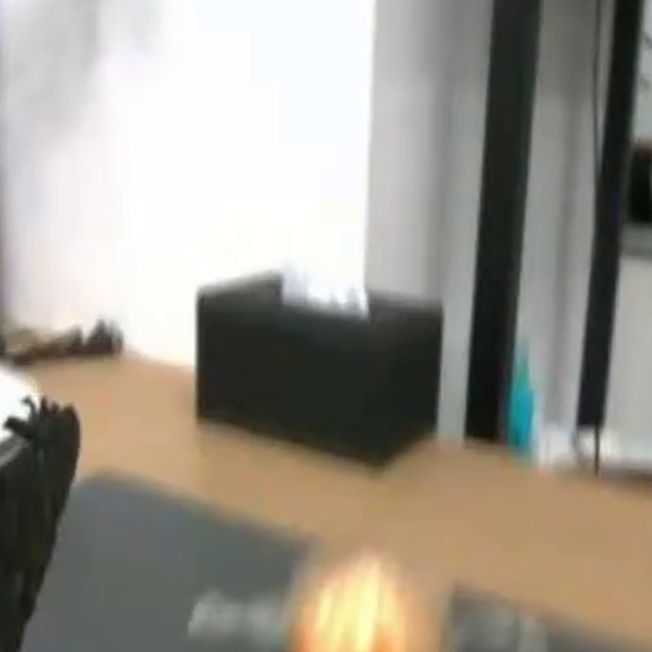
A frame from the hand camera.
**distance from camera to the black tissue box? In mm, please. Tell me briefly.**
Its depth is about 738 millimeters.

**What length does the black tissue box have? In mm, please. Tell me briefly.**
Roughly 229 millimeters.

